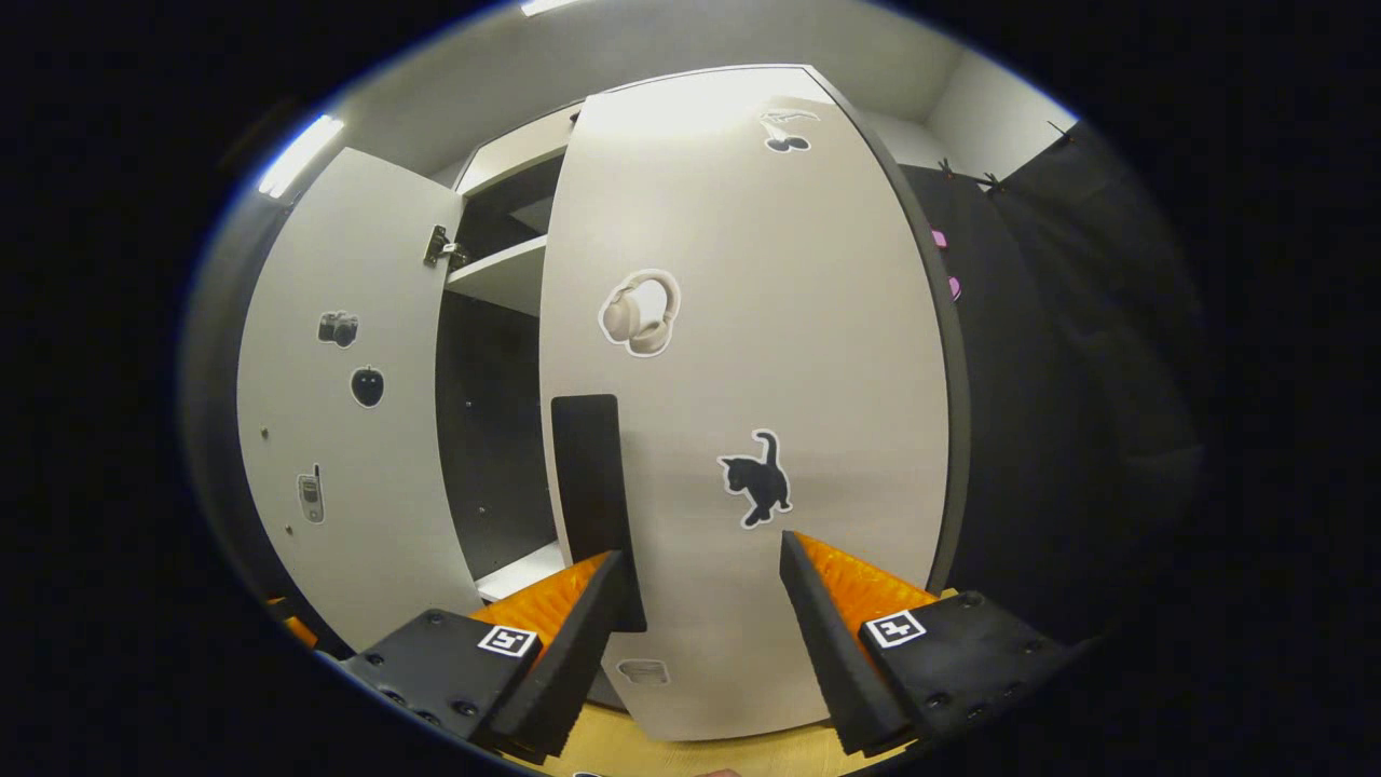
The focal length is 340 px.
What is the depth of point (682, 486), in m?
0.190
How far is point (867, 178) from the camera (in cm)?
17.7
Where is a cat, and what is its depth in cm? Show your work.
Pixel: (755, 476)
Edges: (727, 487), (783, 471)
Size in the image = √((783 - 727)² + (487 - 471)²) = 58 px
Actual size ≈ 3.3 cm
Distance = focal length · actual size / size in the image = 340 · 3.3 / 58 = 19.3 cm
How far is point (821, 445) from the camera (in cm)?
17.9
